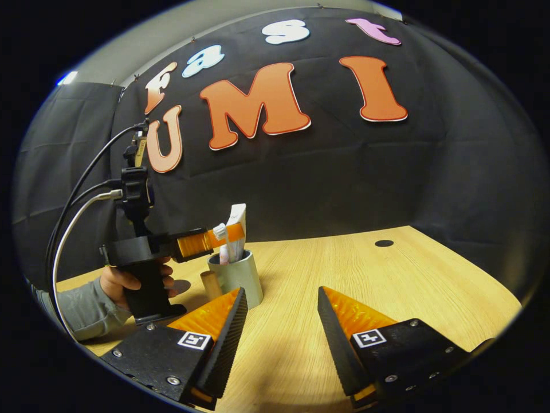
**Question:** Is distance camera to the worktop located at (x=369, y=276) smaller than 7 in? (yes/no)
**Answer:** no

**Question:** If you stretched a string from the cup located at (x=236, y=279) straight to the worktop located at (x=369, y=276), how long would it be? Tell me briefly.
**Answer:** It comes to 9.0 in.

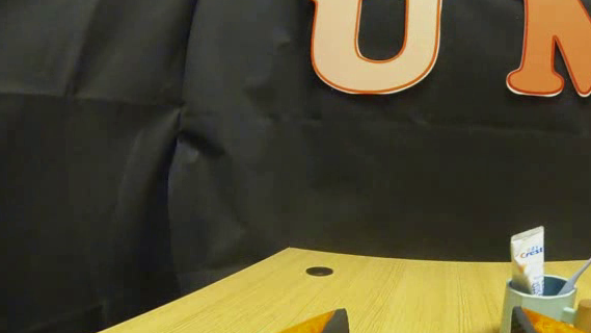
**Question:** Is distance camera to the point at (x=403, y=187) smaller than 10 in? (yes/no)
**Answer:** no

**Question:** If you stretched a string from the point at (x=364, y=291) straight to the point at (x=257, y=0), how long would it be? Tell me briefly.
**Answer:** It comes to 28.8 in.

